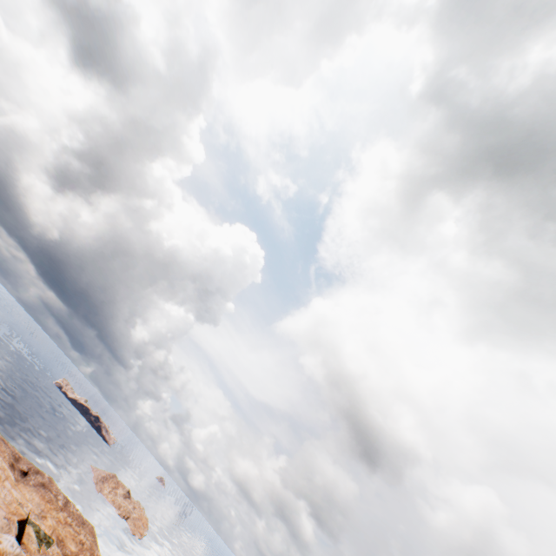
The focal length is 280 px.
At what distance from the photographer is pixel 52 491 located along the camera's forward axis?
39031 millimetres

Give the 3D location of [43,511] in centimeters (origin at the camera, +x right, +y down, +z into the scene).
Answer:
(-2961, 2950, 3516)

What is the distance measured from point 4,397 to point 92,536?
57.8 metres

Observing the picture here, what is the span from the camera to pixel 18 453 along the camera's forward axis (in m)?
36.9

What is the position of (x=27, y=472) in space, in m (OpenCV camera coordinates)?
(-33.05, 25.60, 36.66)

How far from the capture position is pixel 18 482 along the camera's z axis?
33875 millimetres

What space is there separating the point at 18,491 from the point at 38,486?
11179 mm

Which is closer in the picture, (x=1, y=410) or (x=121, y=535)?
(x=1, y=410)

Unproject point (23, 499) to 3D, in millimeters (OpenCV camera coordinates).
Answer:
(-25724, 22306, 28047)

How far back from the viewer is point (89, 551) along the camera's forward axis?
128ft

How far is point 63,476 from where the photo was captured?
7169 centimetres

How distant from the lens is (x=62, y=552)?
34156 mm

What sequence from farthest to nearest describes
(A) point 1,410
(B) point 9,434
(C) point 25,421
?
1. (C) point 25,421
2. (A) point 1,410
3. (B) point 9,434

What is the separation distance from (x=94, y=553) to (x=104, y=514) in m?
50.0

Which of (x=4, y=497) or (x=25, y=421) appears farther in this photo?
(x=25, y=421)

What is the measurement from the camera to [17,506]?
26312 millimetres

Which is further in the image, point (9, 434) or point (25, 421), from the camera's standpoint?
point (25, 421)

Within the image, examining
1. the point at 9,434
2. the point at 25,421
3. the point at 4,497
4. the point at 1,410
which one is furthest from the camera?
the point at 25,421

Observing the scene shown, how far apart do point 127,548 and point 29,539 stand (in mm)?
65705

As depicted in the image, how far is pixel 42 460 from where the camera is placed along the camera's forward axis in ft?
221

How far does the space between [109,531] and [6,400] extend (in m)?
44.1

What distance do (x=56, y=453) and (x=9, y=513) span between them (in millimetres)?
72656

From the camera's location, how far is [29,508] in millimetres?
27797
